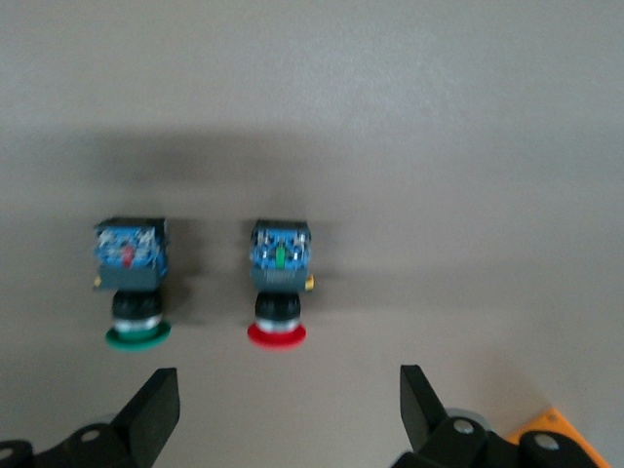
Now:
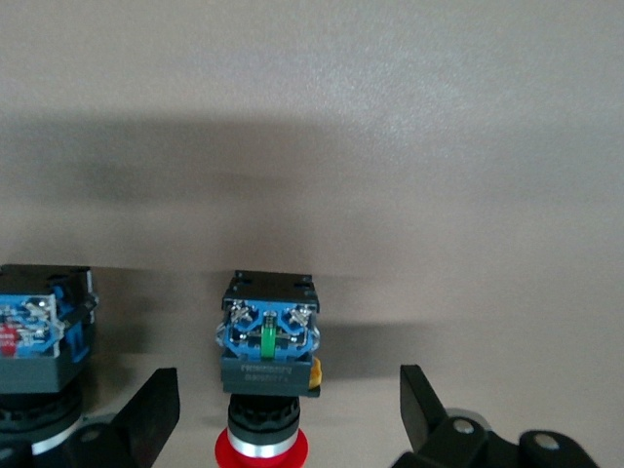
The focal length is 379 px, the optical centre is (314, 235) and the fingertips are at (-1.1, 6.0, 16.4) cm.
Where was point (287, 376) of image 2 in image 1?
[292, 279]
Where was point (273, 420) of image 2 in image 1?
[283, 309]
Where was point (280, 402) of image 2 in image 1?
[288, 297]
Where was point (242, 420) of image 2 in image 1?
[264, 310]
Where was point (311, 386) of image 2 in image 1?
[307, 288]
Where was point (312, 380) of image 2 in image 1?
[308, 284]
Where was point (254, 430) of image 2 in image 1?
[271, 316]
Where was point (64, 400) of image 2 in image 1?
[154, 299]
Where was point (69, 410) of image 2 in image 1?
[157, 305]
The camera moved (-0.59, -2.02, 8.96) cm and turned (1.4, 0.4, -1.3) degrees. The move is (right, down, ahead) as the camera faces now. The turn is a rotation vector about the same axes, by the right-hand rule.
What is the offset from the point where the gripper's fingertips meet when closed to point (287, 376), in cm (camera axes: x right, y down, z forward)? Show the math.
Match in image 1: (292, 279)
Lens distortion: small
With the camera's turn undone = (292, 279) rotated by (-1.4, -0.4, 1.3) degrees = (288, 288)
Parallax in y = 288 - 376 = -88 px
Pixels from centre = 288 - 235 = 53 px
Depth = (focal length · move down - pixels from centre · move ahead) / parallax = (379 · (-2.02) - 53 · 8.96) / (-88) = (-765.58 - 474.88) / (-88) = -1240.46 / (-88) = 14.1 cm
Right of the camera = (x - centre x) · depth / focal length = (287 - 314) · 14.1 / 379 = -1.0 cm
Down from the camera = (y - centre y) · depth / focal length = (376 - 235) · 14.1 / 379 = 5.2 cm
From the fingertips = (right, down, depth) - fingertips = (-1.0, 5.2, 14.1) - (-1.1, 6.0, 16.4) = (0.1, -0.8, -2.3) cm
Is that point where the fingertips would close? yes
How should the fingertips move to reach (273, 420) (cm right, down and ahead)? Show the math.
Match in image 1: (283, 309)
Lens distortion: small
With the camera's turn undone = (283, 309) rotated by (-1.4, -0.4, 1.3) degrees = (278, 318)
Parallax in y = 318 - 420 = -102 px
Pixels from centre = 318 - 235 = 83 px
Depth = (focal length · move down - pixels from centre · move ahead) / parallax = (379 · (-2.02) - 83 · 8.96) / (-102) = (-765.58 - 743.68) / (-102) = -1509.26 / (-102) = 14.8 cm
Right of the camera = (x - centre x) · depth / focal length = (273 - 314) · 14.8 / 379 = -1.6 cm
Down from the camera = (y - centre y) · depth / focal length = (420 - 235) · 14.8 / 379 = 7.2 cm
From the fingertips = (right, down, depth) - fingertips = (-1.6, 7.2, 14.8) - (-1.1, 6.0, 16.4) = (-0.5, 1.2, -1.6) cm
Is that point where the fingertips would close? maybe
